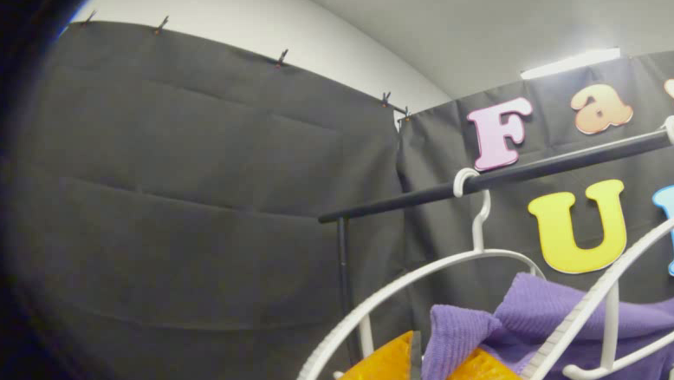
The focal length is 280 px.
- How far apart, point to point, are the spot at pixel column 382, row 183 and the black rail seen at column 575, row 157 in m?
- 0.976 m.
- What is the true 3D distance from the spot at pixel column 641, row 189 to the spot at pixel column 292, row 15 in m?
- 2.133 m.
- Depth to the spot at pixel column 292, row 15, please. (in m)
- 1.533 m.
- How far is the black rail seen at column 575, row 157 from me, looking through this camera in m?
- 0.176 m.
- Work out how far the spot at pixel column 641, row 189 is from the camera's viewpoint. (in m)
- 0.433 m.
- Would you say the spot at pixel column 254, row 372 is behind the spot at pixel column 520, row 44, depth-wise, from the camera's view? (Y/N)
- N.
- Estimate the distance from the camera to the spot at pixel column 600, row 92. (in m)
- 0.618 m.
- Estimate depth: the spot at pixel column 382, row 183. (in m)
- 1.152 m.
